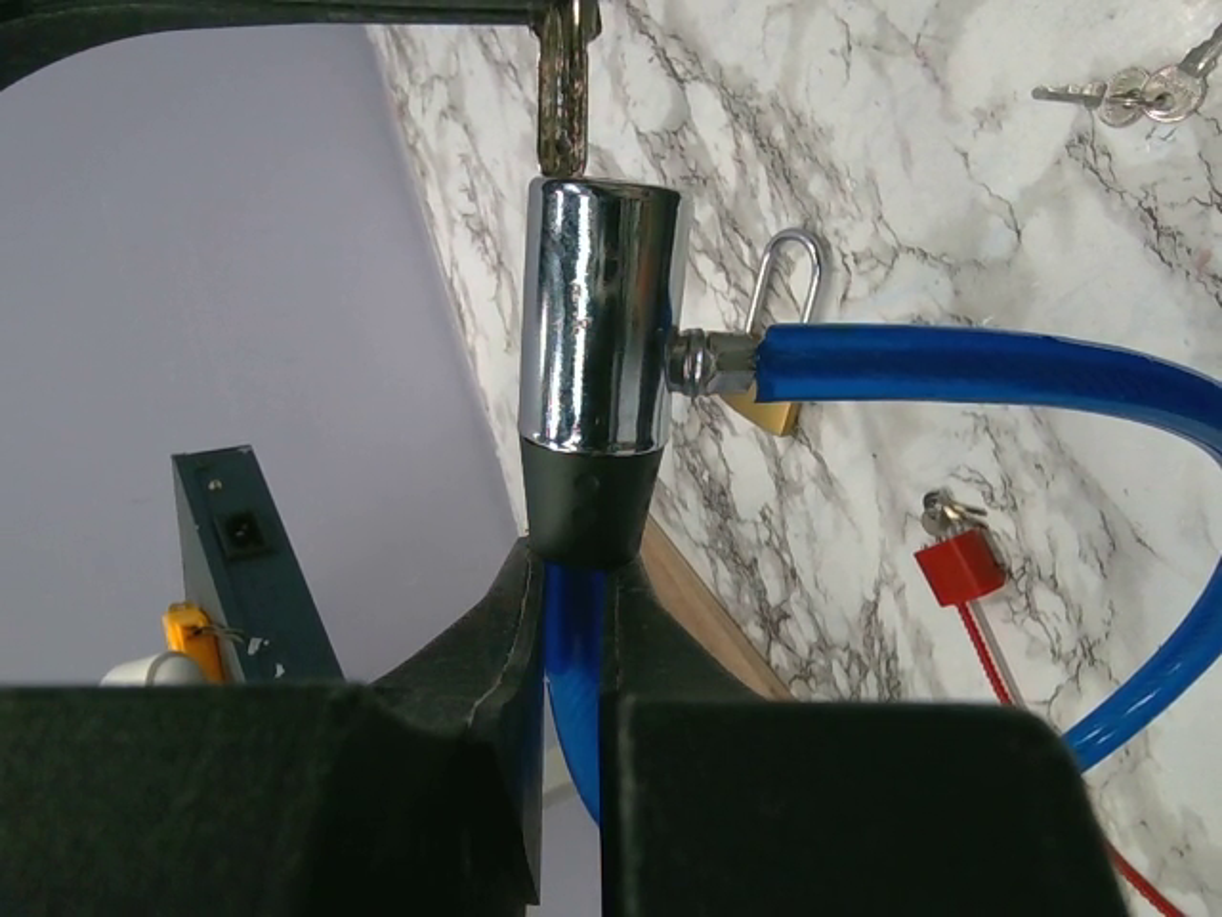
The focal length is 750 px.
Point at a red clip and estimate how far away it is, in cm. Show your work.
Pixel: (961, 568)
Edge pixels: (931, 583), (994, 552)
Apparent span = √((994 − 931)² + (583 − 552)²) = 70 px
Actual span ≈ 3.3 cm
Distance from the camera = focal length × actual span ÷ apparent span = 750 × 3.3 ÷ 70 = 35.4 cm
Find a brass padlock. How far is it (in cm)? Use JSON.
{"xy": [774, 419], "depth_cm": 44.8}
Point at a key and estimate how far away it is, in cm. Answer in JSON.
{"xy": [1114, 100], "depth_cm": 28.6}
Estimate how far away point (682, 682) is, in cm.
8.0
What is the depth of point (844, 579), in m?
0.445
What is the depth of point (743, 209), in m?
0.450
